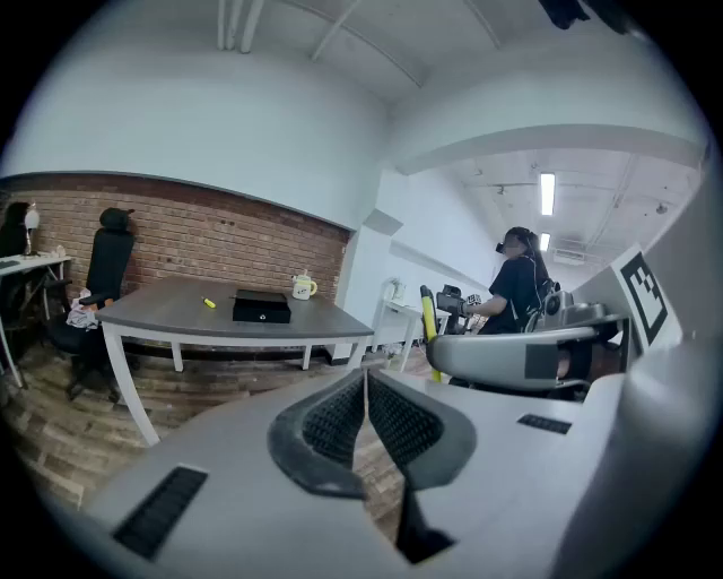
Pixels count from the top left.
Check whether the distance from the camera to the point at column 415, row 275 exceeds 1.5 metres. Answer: Yes.
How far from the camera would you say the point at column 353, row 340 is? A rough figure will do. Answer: Its depth is about 81 centimetres.
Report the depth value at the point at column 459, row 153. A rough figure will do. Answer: Estimated at 107 centimetres.
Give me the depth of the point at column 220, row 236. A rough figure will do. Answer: Looks like 104 centimetres.
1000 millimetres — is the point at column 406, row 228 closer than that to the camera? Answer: No.
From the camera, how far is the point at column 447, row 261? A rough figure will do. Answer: It's about 271 centimetres away.
